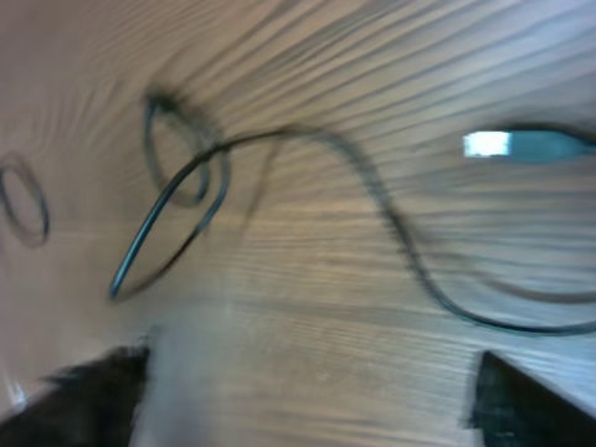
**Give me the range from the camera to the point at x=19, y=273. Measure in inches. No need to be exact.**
Approximately 24 in.

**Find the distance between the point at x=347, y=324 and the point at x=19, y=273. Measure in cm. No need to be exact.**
roughly 56 cm

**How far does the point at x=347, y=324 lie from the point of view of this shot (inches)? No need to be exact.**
11 in from the camera.

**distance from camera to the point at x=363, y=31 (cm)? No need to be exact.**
Looks like 20 cm.

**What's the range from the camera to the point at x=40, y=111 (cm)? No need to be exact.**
It's roughly 42 cm from the lens.

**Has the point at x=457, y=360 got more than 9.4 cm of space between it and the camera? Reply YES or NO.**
YES

